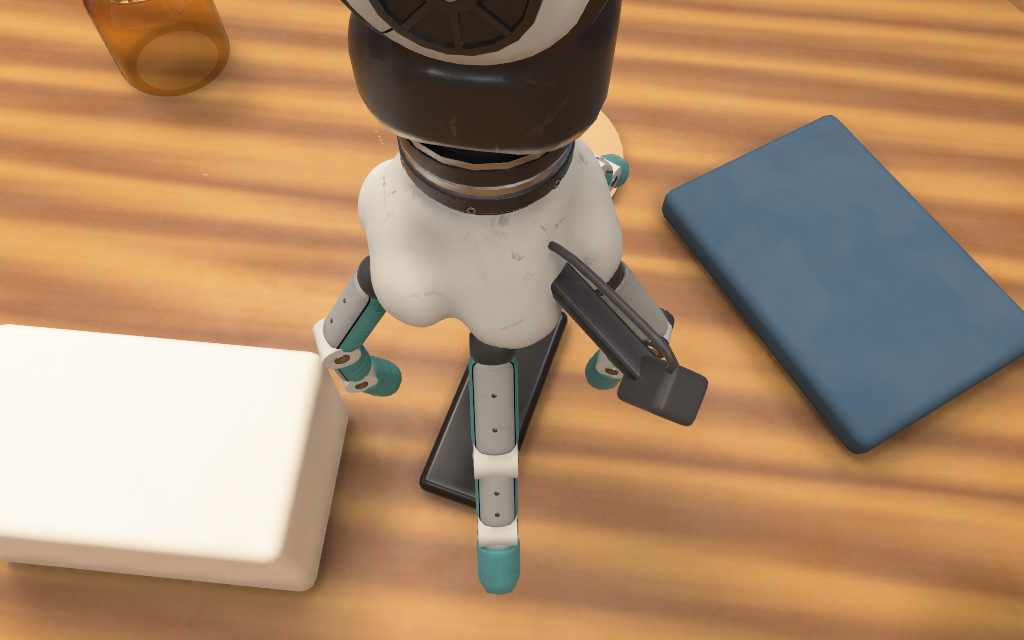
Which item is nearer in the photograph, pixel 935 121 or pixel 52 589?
pixel 52 589

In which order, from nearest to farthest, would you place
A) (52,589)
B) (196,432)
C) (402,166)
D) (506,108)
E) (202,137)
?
(506,108)
(402,166)
(196,432)
(52,589)
(202,137)

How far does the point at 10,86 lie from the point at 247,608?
447 millimetres

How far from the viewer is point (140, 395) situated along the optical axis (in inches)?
16.38

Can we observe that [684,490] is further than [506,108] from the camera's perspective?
Yes

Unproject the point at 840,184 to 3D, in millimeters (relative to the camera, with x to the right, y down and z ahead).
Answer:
(224, -92, 560)

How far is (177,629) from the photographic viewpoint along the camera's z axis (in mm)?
449

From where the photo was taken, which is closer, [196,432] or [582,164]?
[582,164]

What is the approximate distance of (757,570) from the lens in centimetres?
46.7

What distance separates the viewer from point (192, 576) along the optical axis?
1.445 ft

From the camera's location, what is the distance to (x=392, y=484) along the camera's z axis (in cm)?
48.8

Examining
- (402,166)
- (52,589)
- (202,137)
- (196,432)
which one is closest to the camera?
(402,166)

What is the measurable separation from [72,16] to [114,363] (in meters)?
0.388

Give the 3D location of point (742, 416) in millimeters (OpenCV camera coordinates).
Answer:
(143, 60, 510)

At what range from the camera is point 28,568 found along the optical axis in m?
0.463

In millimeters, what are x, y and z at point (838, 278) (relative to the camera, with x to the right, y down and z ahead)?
(209, -27, 526)

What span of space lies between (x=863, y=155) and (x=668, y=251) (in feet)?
0.501

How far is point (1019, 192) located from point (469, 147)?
0.518 meters

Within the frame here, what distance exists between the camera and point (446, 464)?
481 mm

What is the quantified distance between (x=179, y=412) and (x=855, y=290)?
405 millimetres

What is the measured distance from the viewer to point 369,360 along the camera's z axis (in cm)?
38.3

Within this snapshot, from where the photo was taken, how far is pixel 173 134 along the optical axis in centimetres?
60.8

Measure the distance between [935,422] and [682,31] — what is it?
355 millimetres
